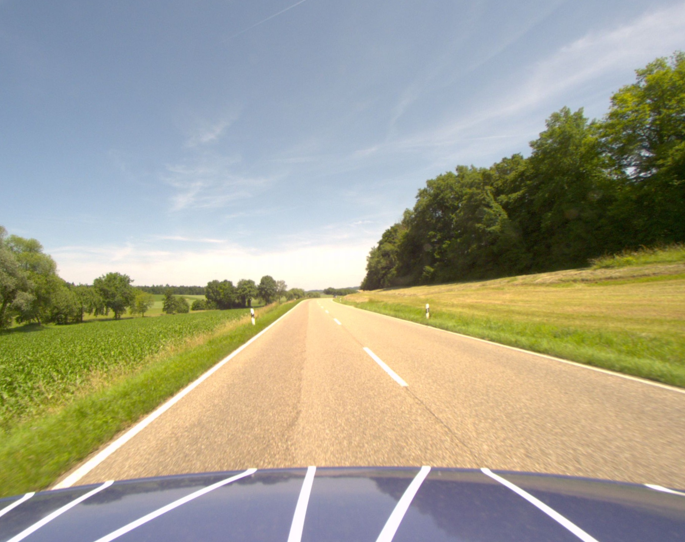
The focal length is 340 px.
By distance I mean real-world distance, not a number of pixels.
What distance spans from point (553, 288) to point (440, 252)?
182 ft

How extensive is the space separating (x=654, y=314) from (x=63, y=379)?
2106cm

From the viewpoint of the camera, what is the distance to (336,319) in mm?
20626

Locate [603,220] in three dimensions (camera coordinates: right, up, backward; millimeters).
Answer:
(25511, 4752, -36410)

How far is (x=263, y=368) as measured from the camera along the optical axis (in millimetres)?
7638

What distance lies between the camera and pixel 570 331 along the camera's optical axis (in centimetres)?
1083

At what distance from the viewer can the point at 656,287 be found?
1814 cm

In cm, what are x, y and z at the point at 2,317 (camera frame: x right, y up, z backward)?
(-6970, -949, -6224)

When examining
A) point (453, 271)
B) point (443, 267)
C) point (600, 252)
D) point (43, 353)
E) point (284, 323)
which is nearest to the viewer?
point (284, 323)

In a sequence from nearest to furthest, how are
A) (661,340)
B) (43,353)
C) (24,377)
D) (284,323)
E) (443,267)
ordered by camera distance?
(661,340) → (24,377) → (284,323) → (43,353) → (443,267)

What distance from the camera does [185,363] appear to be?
8.23 meters

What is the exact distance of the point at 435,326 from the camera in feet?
48.1

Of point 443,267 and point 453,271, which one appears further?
point 443,267

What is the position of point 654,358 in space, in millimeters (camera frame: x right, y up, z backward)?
(6584, -1901, -7715)

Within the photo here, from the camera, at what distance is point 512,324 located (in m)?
13.6

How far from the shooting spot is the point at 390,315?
74.7ft

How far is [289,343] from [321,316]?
1308 centimetres

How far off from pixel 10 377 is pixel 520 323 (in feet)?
67.2

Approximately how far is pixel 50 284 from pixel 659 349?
87616 millimetres

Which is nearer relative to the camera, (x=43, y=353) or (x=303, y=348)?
(x=303, y=348)

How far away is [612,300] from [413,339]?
35.2 ft

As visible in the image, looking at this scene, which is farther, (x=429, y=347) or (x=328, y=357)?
(x=429, y=347)

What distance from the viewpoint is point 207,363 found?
305 inches
